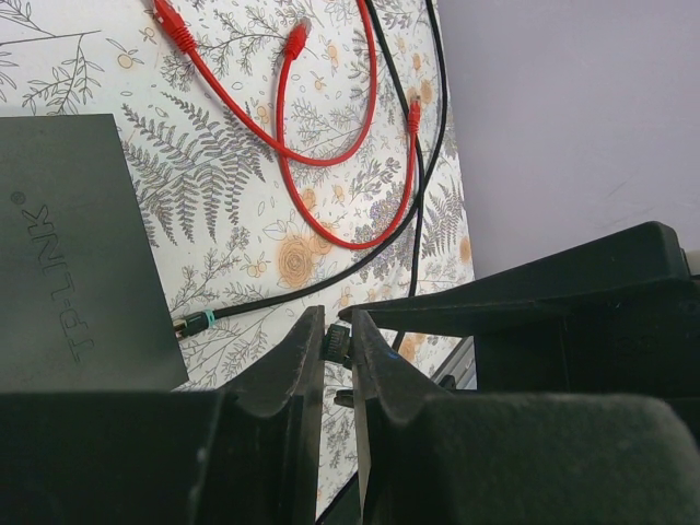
**In the camera view, which side of the red plug at x=173, y=19, right or left, faces toward the gripper?**
Right

**In the picture, is moving to the red plug at x=173, y=19 from the centre a move away from or towards the left edge?**
Towards

**To crop the small plug at x=190, y=325 out of the photo while keeping the red plug at x=173, y=19, which edge should you trim from: top or bottom?**
Bottom

**Suppose a fan blew on the small plug at x=190, y=325 from the side that faces away from the centre of the picture. Which way would it get pushed, right or left?**
Right

